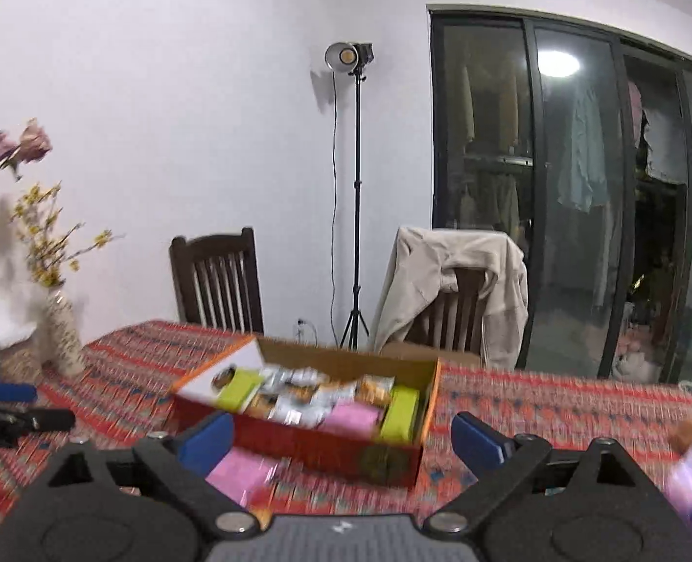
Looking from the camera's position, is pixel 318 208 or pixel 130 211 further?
pixel 318 208

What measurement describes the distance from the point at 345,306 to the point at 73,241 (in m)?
1.493

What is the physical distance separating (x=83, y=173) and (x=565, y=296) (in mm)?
2367

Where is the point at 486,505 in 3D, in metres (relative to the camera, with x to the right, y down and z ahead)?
(0.027, 0.042, 0.056)

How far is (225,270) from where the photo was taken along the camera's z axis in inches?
47.73

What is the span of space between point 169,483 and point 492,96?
2243 millimetres

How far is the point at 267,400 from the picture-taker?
1.669ft

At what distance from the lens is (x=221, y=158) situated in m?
1.168

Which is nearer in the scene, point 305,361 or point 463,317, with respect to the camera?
point 305,361

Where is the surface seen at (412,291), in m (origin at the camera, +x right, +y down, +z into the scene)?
(0.239, 0.035, 1.301)

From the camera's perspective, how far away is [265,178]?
1.404 metres

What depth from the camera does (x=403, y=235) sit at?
132.4 cm

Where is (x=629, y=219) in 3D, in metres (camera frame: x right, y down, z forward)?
(1.559, -0.405, 1.546)

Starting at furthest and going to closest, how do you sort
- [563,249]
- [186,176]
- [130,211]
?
[563,249], [186,176], [130,211]

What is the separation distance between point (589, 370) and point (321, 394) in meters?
2.074

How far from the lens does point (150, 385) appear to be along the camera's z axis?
21.82 inches

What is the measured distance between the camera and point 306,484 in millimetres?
349

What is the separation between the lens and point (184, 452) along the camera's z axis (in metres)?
0.089

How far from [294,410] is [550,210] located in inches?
82.50

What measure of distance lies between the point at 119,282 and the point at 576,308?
229.3cm

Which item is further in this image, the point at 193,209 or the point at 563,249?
the point at 563,249

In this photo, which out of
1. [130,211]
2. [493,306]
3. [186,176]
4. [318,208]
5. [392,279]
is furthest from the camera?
[318,208]

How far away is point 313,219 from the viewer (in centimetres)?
176.6
